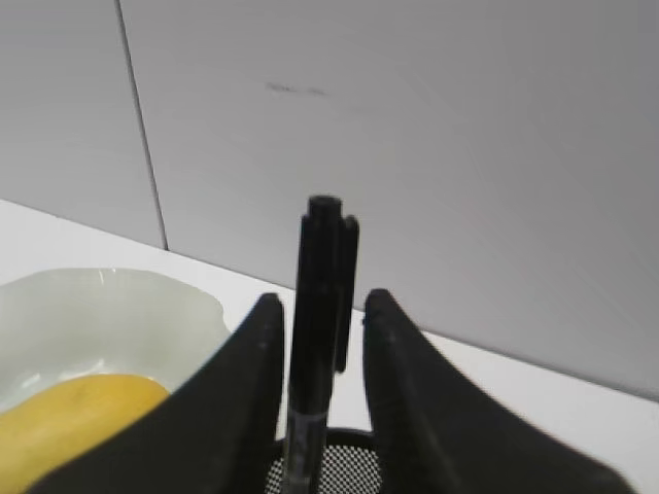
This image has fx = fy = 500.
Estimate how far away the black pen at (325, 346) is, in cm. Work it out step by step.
True size ≈ 1.2 cm
Endpoints: (292, 343), (346, 348)
Size in pixels = √((346 - 292)² + (348 - 343)²) = 54 px
Depth = focal length · true size / size in pixels = 500 · 1.2 / 54 = 11.1 cm
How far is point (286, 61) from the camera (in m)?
0.305
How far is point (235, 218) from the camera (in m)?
0.386
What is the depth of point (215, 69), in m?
0.329
